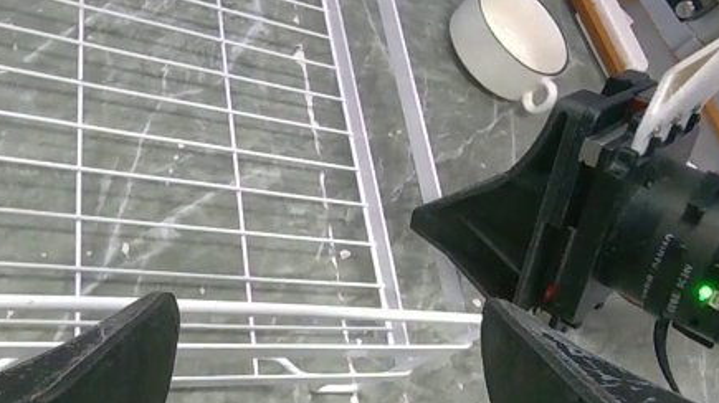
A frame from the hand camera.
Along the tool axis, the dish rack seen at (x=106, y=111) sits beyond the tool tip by 22.4 cm.
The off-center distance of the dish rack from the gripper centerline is 14.3 cm left.
